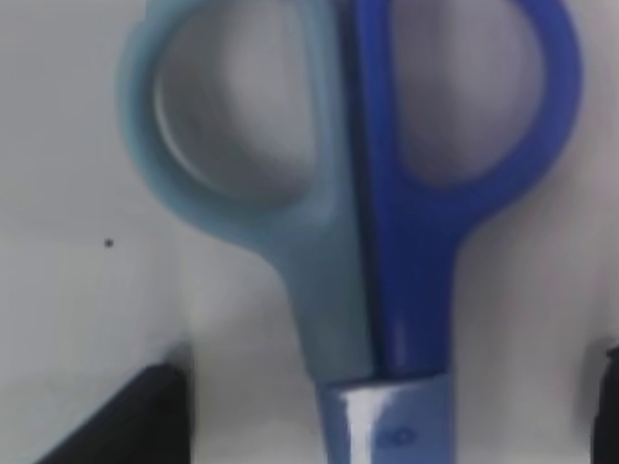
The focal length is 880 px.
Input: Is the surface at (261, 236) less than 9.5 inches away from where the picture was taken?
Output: Yes.
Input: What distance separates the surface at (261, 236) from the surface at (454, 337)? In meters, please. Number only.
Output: 0.030
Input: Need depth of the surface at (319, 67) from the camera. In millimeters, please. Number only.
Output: 101
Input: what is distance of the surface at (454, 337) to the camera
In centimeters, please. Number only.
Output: 11.8
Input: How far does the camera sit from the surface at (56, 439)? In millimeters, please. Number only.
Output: 128
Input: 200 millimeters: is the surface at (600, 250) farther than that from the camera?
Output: No.
